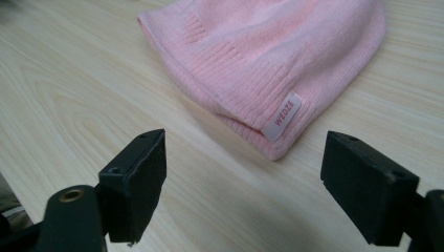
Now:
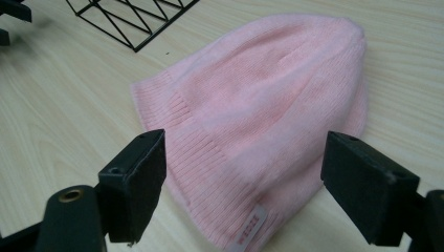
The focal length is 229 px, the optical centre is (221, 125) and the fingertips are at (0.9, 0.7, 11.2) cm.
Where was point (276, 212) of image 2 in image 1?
[310, 100]
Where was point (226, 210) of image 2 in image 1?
[260, 95]
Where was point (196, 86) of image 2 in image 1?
[210, 8]
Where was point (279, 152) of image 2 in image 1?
[310, 38]
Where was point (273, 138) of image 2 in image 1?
[301, 32]
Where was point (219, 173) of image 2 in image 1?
[246, 70]
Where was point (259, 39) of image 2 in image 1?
out of view
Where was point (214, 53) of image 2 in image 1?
out of view
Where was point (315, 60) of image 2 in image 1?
out of view
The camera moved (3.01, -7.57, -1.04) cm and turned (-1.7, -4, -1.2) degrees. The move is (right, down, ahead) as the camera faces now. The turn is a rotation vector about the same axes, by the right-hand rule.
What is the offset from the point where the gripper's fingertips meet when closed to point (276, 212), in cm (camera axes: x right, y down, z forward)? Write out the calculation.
Match in image 1: (310, 100)
Lens distortion: small
Corrected for the turn = (310, 100) rotated by (1.7, 4, 1.2) degrees = (330, 94)
Disparity in y = 94 - 212 = -118 px
Pixels from centre = 94 - 125 = -31 px
Depth = (focal length · move down - pixels from centre · move ahead) / disparity = (229 · (-7.57) - (-31) · (-1.04)) / (-118) = (-1733.53 - 32.24) / (-118) = -1765.77 / (-118) = 15.0 cm
Right of the camera = (x - centre x) · depth / focal length = (276 - 221) · 15.0 / 229 = 3.6 cm
Down from the camera = (y - centre y) · depth / focal length = (212 - 125) · 15.0 / 229 = 5.7 cm
From the fingertips = (right, down, depth) - fingertips = (3.6, 5.7, 15.0) - (0.9, 0.7, 11.2) = (2.7, 5.0, 3.8) cm
Between the fingers? no
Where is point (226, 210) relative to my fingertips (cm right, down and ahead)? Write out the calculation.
Match in image 1: (260, 95)
Lens distortion: small
Corrected for the turn = (260, 95) rotated by (1.7, 4, 1.2) degrees = (278, 89)
Disparity in y = 89 - 210 = -121 px
Pixels from centre = 89 - 125 = -36 px
Depth = (focal length · move down - pixels from centre · move ahead) / disparity = (229 · (-7.57) - (-36) · (-1.04)) / (-121) = (-1733.53 - 37.44) / (-121) = -1770.97 / (-121) = 14.6 cm
Right of the camera = (x - centre x) · depth / focal length = (226 - 221) · 14.6 / 229 = 0.3 cm
Down from the camera = (y - centre y) · depth / focal length = (210 - 125) · 14.6 / 229 = 5.4 cm
From the fingertips = (right, down, depth) - fingertips = (0.3, 5.4, 14.6) - (0.9, 0.7, 11.2) = (-0.6, 4.7, 3.4) cm
Between the fingers? no
